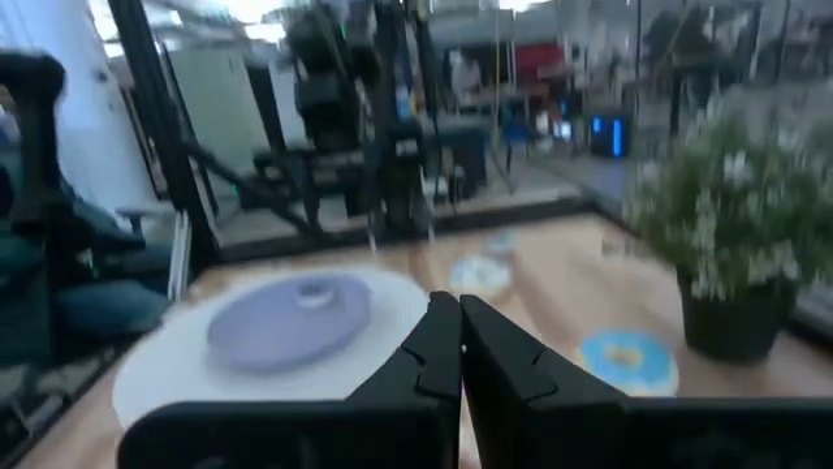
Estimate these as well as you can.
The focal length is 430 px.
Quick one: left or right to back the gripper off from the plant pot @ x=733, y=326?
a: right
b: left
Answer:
b
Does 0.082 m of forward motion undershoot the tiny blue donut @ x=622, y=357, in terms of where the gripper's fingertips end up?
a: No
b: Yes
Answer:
b
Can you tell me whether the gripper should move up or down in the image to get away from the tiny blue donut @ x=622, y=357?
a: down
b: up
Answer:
b
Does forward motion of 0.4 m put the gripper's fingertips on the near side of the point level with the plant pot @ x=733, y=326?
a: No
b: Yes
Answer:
a
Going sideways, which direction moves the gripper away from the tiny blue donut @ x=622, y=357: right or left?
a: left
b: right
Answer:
a
